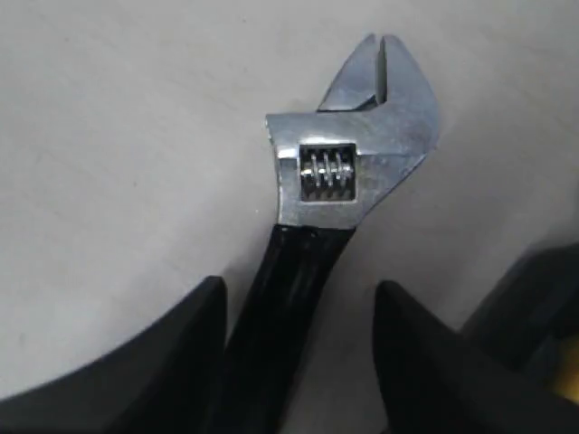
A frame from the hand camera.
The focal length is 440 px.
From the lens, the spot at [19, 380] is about 13 cm away.
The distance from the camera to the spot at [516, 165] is 13 cm.
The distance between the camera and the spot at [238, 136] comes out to 14 cm.
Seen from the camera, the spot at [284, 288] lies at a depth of 12 cm.
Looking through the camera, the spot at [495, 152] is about 14 cm away.
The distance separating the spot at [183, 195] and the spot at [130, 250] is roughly 2 cm.
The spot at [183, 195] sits 14 cm from the camera.
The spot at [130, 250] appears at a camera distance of 13 cm.
